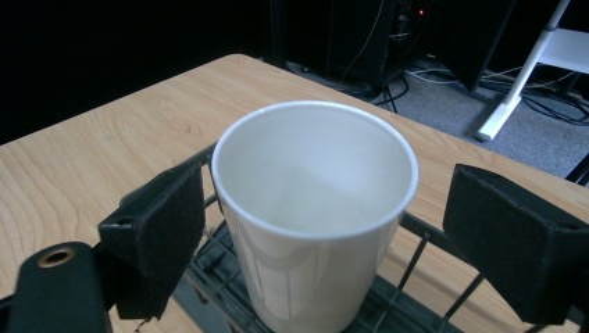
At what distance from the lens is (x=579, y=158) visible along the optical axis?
4.024 feet

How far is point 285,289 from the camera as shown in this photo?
0.112 metres

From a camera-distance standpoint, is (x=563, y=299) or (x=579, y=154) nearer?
(x=563, y=299)

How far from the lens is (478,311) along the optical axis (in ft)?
0.697

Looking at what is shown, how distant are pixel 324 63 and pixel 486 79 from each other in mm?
986

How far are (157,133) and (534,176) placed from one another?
424 millimetres

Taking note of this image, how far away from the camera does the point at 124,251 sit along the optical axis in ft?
0.200

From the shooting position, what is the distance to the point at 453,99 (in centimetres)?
157.9

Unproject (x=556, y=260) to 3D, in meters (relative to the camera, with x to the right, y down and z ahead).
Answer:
(0.053, 0.019, 0.060)

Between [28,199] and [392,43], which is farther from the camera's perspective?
[392,43]

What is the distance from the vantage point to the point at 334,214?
0.164 meters

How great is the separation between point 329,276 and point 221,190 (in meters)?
0.048

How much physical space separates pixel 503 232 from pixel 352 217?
0.090 metres

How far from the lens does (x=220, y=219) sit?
0.894 ft

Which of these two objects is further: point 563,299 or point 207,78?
point 207,78

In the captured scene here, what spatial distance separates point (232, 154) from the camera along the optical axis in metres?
0.124

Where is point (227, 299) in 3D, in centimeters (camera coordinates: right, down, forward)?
(-4.3, 8.6, 19.6)

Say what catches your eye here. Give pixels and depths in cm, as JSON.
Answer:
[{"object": "white cup", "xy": [313, 208], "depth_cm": 16.7}]
